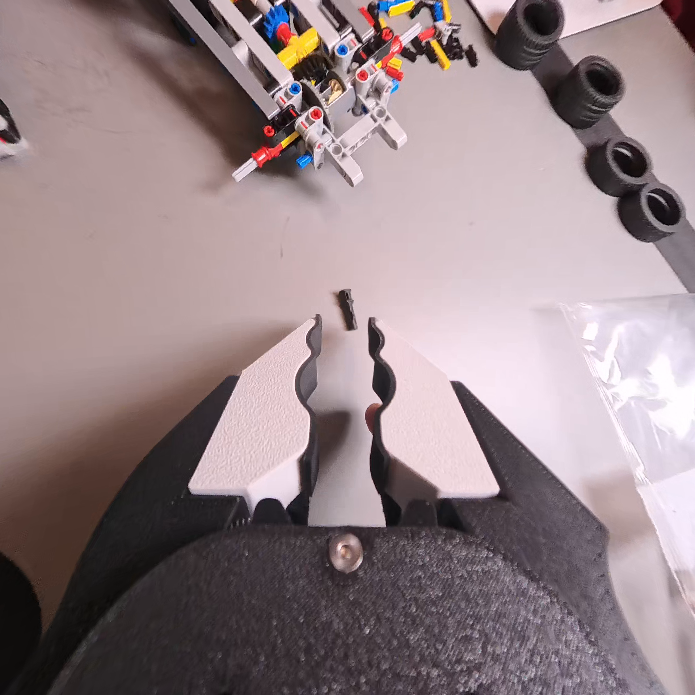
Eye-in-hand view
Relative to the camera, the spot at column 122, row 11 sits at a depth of eighteen centimetres.
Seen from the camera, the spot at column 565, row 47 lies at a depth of twenty-five centimetres.
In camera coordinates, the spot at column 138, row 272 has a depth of sixteen centimetres.
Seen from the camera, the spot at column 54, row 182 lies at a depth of sixteen centimetres.
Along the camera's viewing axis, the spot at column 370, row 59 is fifteen centimetres out.
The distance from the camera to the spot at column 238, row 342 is sixteen centimetres.
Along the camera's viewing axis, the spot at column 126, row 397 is fifteen centimetres out.
